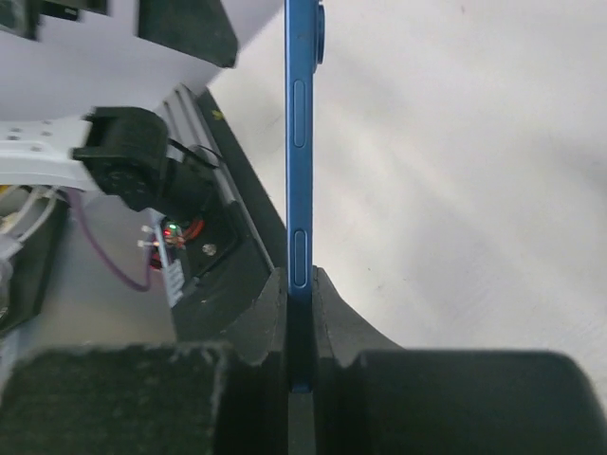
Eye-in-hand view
Query: Does the spot at pixel (x=556, y=86) or the phone at pixel (x=301, y=141) sit farther from the camera?
Result: The spot at pixel (x=556, y=86).
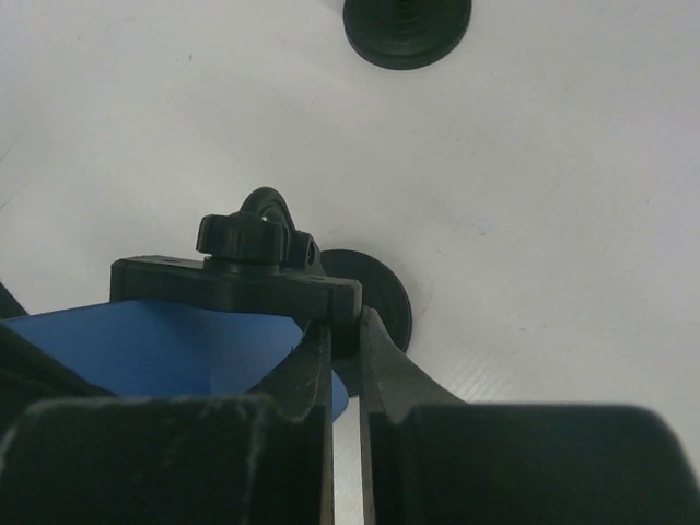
Query: Does the spot at pixel (x=579, y=141) or the spot at pixel (x=81, y=141) sit farther from the camera?
Result: The spot at pixel (x=81, y=141).
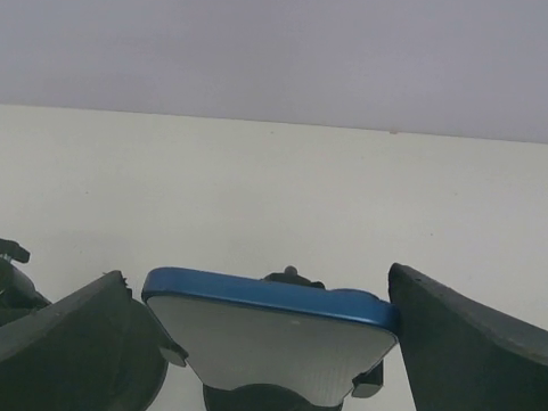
Query: Does the spot at pixel (x=431, y=385) or the spot at pixel (x=140, y=329) sit farther from the camera?
Result: The spot at pixel (x=140, y=329).
